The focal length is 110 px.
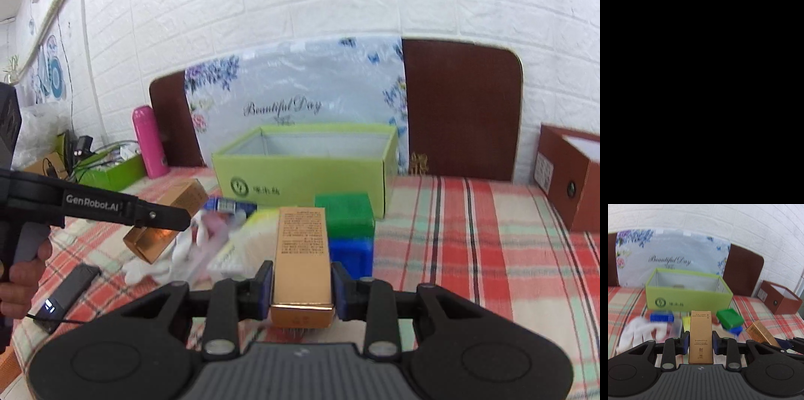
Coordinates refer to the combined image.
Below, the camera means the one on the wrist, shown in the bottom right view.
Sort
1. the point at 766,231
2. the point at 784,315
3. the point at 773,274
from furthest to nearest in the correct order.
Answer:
the point at 773,274
the point at 784,315
the point at 766,231

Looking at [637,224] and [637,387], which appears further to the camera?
[637,224]

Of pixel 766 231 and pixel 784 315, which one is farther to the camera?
pixel 784 315

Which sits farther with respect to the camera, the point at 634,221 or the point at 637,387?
the point at 634,221

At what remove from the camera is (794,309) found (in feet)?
1.770

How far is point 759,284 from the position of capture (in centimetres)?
60.3

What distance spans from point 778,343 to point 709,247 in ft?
1.339

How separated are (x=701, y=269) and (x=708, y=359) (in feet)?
1.333

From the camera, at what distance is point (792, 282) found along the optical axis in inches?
26.39

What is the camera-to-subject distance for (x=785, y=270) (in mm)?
592

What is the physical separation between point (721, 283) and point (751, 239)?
271 millimetres

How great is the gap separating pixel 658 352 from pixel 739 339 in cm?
29.6

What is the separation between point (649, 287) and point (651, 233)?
0.228 m

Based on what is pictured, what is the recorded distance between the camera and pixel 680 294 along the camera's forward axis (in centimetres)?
32.7

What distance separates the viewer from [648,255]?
37.6 centimetres

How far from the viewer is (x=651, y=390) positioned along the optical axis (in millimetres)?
34

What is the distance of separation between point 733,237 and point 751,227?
0.369 ft

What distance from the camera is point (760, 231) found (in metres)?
0.428

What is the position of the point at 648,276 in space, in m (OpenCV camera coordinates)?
(-0.247, -0.112, 0.428)

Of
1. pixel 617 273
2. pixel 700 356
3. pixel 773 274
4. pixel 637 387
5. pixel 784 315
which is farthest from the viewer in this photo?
pixel 773 274

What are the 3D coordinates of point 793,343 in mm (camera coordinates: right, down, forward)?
(177, 80, 163)

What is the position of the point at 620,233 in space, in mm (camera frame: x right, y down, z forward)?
(-340, -286, 289)

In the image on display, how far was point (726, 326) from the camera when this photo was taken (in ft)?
0.927
